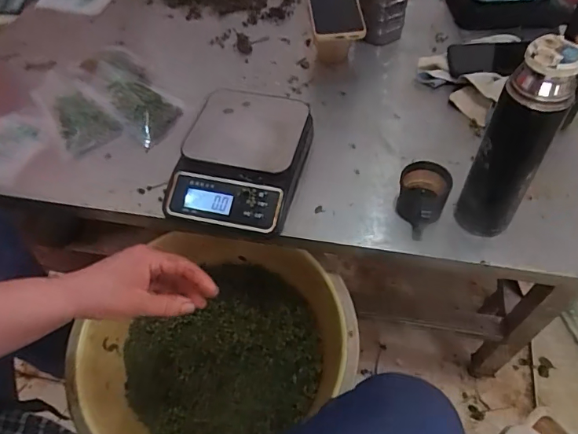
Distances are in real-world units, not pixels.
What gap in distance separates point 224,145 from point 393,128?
26.6 centimetres

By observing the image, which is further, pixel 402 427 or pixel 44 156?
pixel 44 156

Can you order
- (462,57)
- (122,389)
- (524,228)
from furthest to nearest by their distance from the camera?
(462,57) > (122,389) > (524,228)

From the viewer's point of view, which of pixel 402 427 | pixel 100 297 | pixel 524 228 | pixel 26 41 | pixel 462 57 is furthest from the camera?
pixel 26 41

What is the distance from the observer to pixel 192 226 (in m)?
0.605

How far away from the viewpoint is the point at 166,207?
1.939ft

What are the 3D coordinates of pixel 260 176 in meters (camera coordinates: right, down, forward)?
(-0.035, -0.050, 0.581)

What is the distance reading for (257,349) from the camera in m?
0.702

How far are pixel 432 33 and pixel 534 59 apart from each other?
1.605 feet

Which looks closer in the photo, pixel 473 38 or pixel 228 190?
pixel 228 190

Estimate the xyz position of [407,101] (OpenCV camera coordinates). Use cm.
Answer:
(19.6, -19.0, 75.2)

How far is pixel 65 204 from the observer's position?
63.0 centimetres

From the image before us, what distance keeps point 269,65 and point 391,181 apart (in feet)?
1.082

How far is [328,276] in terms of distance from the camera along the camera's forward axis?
624 millimetres

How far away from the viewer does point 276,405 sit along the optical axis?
662 millimetres

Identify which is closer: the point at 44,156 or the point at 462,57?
the point at 44,156

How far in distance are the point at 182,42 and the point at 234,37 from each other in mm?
121

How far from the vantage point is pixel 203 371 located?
0.695m

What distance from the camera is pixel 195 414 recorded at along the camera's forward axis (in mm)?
653

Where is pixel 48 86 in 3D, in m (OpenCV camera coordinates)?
(-0.373, -0.201, 0.742)

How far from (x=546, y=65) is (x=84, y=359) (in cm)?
63.3

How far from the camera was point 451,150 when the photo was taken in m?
0.657

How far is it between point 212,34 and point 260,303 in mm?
516
